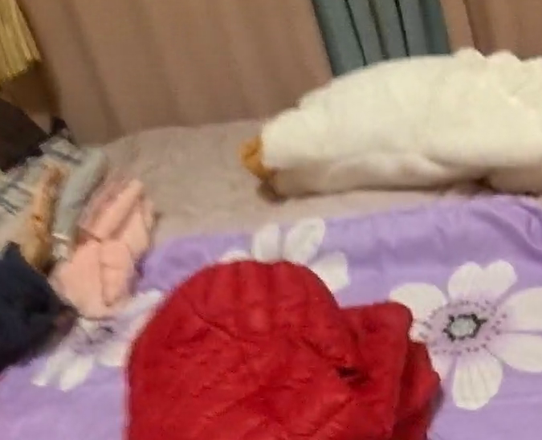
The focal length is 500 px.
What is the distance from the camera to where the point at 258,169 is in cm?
88.2

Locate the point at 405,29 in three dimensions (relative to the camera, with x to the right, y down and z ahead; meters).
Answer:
(0.371, -0.564, 1.321)

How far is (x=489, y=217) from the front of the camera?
2.071 feet

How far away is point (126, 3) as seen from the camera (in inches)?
60.96

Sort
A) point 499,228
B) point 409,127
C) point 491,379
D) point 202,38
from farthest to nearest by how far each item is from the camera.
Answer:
point 202,38 → point 409,127 → point 499,228 → point 491,379

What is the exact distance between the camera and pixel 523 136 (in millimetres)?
629

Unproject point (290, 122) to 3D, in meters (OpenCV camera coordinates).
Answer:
(0.032, -0.166, 0.832)

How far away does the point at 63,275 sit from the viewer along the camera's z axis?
0.852m

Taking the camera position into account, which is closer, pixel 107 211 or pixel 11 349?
pixel 11 349

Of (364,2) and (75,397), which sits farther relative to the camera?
(364,2)

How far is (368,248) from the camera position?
0.708m

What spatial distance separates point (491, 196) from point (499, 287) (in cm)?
15.9

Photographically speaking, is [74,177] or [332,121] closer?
[332,121]

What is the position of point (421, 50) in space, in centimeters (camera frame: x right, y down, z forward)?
(42.0, -50.4, 133.3)

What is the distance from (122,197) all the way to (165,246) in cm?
14.7

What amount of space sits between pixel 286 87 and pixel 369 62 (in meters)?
0.276

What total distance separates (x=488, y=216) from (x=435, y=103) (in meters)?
0.189

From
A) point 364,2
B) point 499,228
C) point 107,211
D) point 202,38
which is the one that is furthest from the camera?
point 202,38

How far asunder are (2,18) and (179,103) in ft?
2.491

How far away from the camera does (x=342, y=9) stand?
1.351 metres

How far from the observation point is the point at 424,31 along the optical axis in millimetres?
1310

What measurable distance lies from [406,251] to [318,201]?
0.651 ft

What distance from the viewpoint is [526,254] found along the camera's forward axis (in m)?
0.604
